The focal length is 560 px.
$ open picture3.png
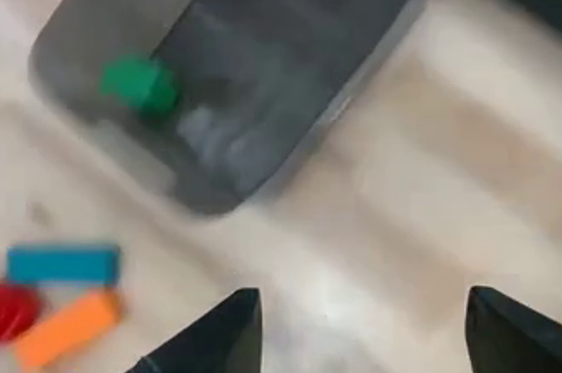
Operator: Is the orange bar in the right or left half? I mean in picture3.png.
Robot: Left
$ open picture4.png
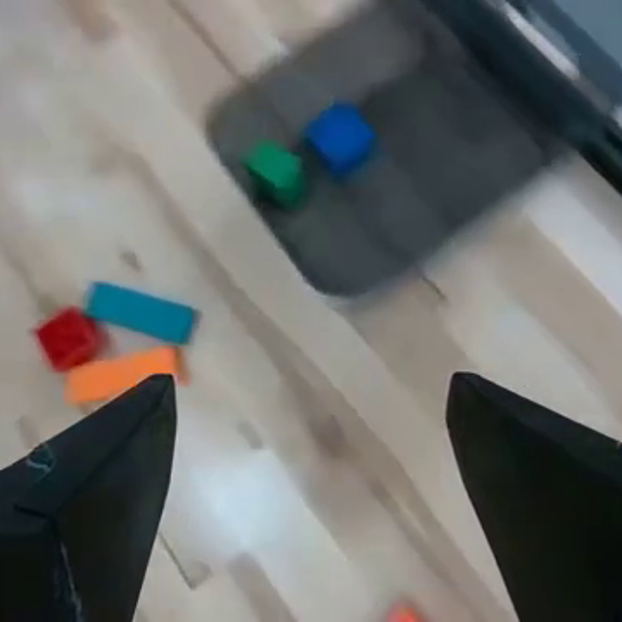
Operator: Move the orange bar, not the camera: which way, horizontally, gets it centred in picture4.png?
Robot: Right
